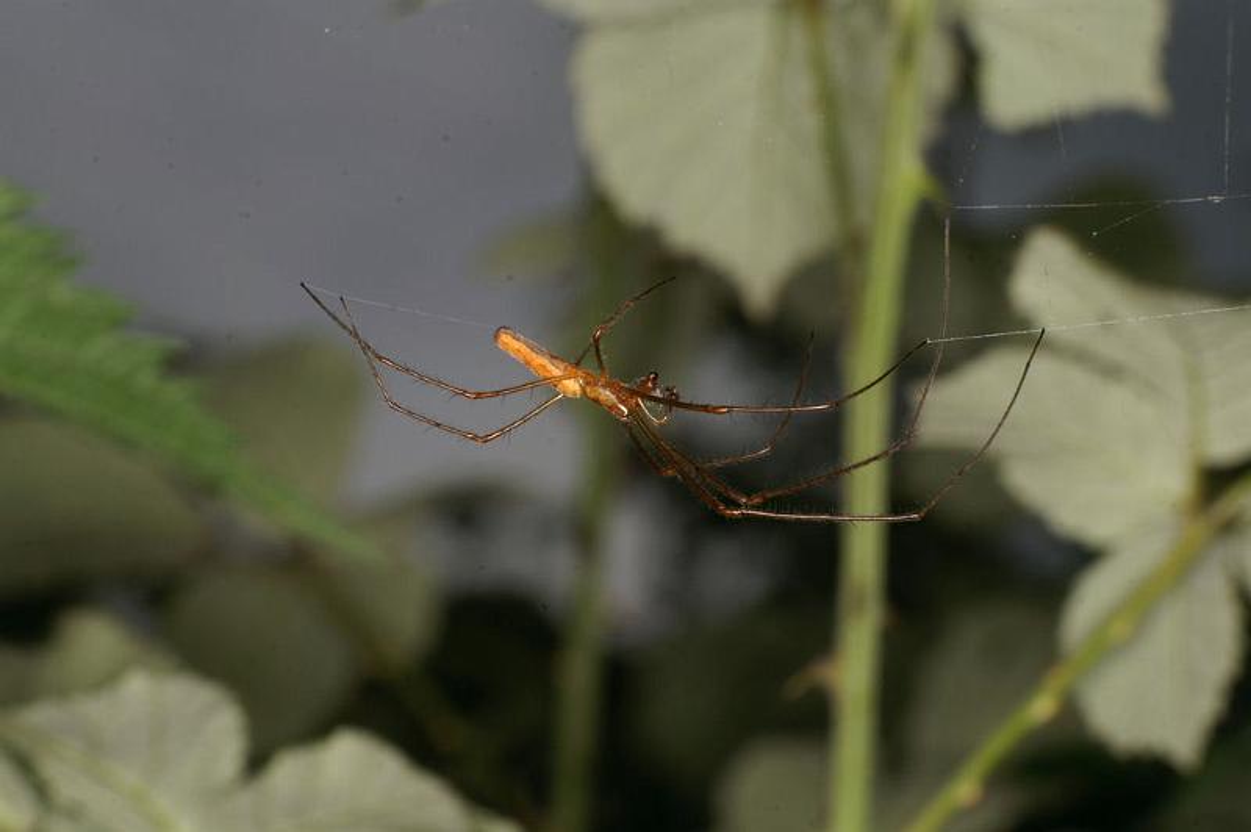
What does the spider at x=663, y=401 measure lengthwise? 0.061 m.
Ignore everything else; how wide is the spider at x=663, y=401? 0.017 m.
